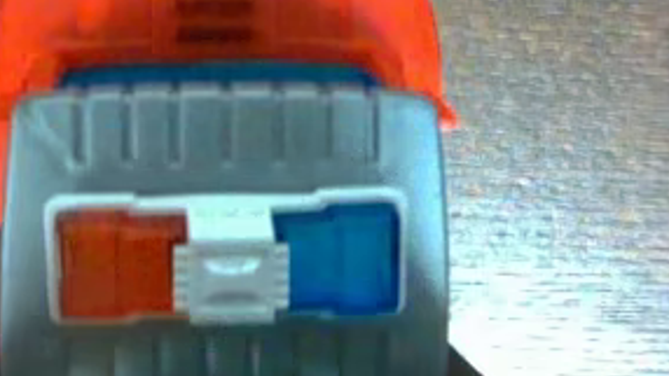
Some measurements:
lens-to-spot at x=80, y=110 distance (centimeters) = 7.4
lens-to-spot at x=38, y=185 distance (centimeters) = 7.4
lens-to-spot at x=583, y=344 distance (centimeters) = 16.2
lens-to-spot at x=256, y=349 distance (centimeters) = 7.9
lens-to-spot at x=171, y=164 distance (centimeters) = 7.6
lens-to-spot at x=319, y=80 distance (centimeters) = 8.6
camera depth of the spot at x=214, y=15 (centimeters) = 8.7
